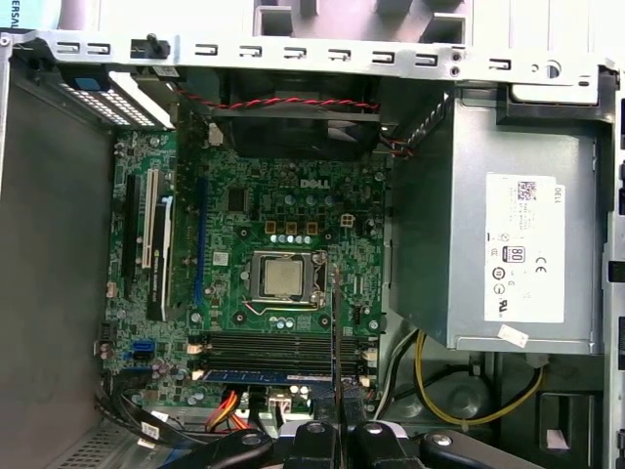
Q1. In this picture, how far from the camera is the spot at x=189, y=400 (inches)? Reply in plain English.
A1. From where the picture was taken, the spot at x=189, y=400 is about 13.2 in away.

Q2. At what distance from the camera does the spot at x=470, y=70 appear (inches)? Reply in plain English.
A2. The spot at x=470, y=70 lies at roughly 7.6 in from the camera.

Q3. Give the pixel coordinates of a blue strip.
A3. x=265, y=374

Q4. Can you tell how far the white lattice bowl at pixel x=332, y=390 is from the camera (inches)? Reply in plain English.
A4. I don't see a white lattice bowl.

